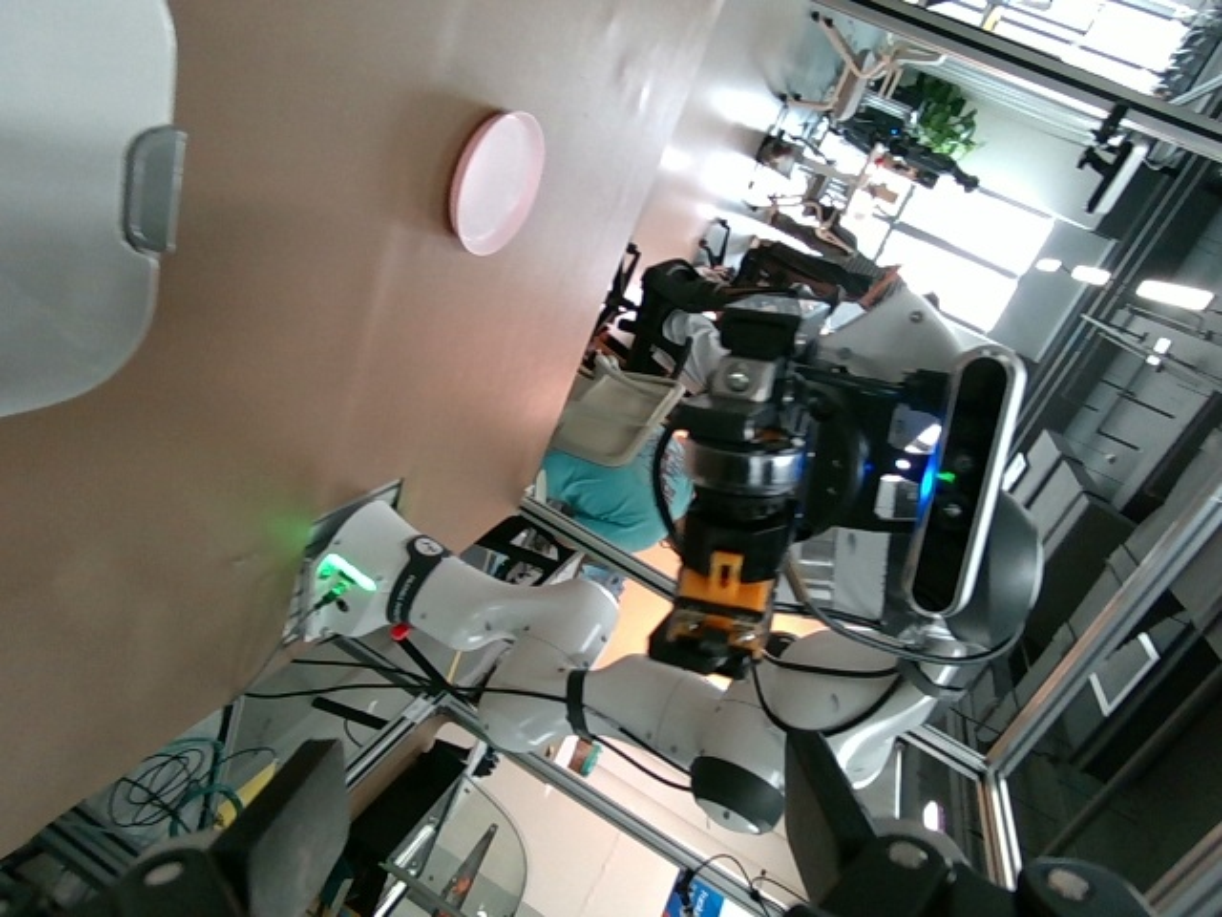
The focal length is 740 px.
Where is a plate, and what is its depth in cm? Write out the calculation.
Position in the image: (499, 172)
Opposite edges: (473, 251), (519, 111)
Apparent size = sqrt((519 - 473)**2 + (251 - 111)**2) = 147 px
True size ~ 18.2 cm
Depth = focal length * true size / apparent size = 740 * 18.2 / 147 = 91.6 cm
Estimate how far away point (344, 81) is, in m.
0.661
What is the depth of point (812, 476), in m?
0.373
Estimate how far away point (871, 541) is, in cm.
38.7
